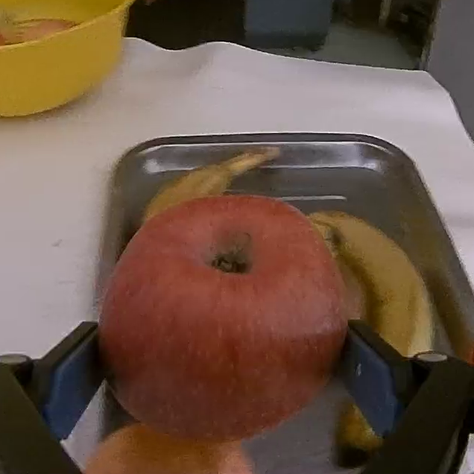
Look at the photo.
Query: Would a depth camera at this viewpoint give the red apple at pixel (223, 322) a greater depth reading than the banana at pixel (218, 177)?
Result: no
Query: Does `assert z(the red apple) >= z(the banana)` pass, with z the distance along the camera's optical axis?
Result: no
